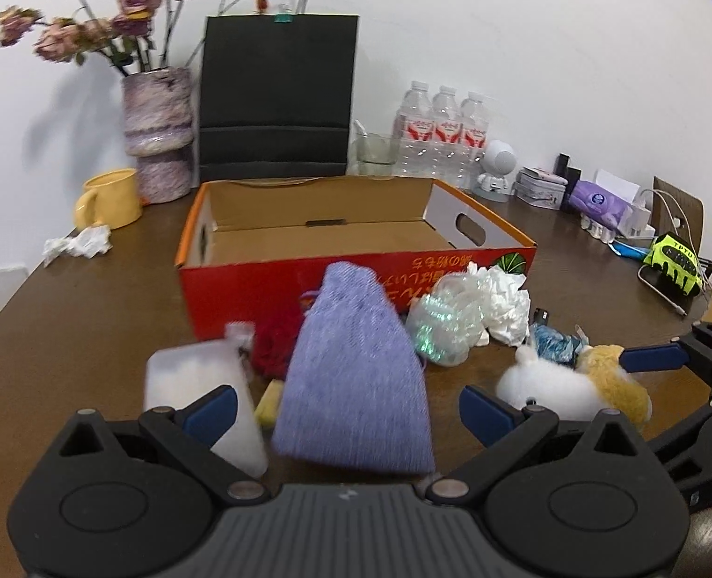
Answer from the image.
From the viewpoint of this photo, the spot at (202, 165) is 0.521 m away.
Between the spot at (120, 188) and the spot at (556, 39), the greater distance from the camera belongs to the spot at (556, 39).
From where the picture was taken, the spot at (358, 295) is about 0.245 m away.
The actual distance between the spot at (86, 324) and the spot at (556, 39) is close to 1.028 m.
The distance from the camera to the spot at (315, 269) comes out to 0.257 m.
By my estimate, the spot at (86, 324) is 0.265 m from the camera.
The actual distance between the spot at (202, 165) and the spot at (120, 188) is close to 0.146 m.
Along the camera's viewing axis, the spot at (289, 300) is 0.266 m out.
